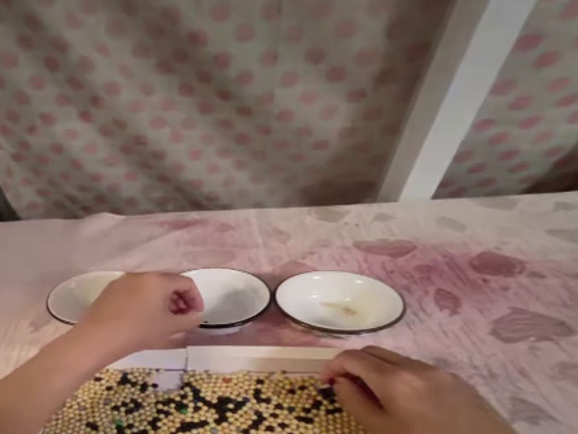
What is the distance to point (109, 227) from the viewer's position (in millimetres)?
611

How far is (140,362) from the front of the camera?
0.335 m

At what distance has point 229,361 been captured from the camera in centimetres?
35.2

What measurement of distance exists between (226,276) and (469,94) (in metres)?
0.409

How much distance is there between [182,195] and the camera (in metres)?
0.817

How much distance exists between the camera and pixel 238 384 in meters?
0.334

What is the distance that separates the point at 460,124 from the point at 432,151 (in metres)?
0.044

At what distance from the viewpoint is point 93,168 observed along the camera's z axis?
72.7 centimetres

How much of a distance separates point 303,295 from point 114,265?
243mm

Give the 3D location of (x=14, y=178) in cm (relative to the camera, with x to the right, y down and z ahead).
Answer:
(-49.1, -11.8, 71.4)

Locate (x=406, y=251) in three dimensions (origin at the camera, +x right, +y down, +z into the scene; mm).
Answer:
(134, 60, 593)

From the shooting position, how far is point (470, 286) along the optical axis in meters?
0.528

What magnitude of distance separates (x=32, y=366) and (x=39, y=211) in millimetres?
655

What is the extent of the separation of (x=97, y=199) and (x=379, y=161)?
48.3cm

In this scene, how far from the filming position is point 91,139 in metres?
0.700

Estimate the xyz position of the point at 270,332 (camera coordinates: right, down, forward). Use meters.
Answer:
(-0.010, 0.148, 0.416)

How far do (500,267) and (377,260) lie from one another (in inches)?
4.72

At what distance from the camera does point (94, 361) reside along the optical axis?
9.71 inches
